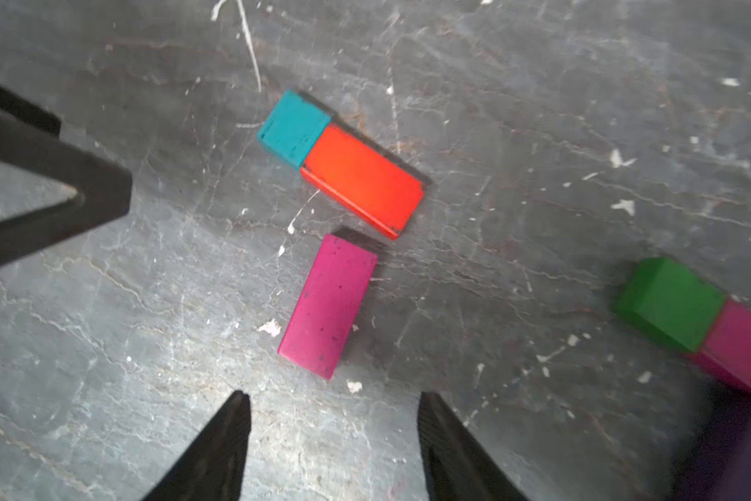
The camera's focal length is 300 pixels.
From the long magenta block near column 327, row 305 to the red block near column 364, row 181 it is six centimetres.
In this image, the depth of the teal block near column 294, row 127 is roughly sixteen centimetres.
The long magenta block near column 327, row 305 measures three centimetres across.
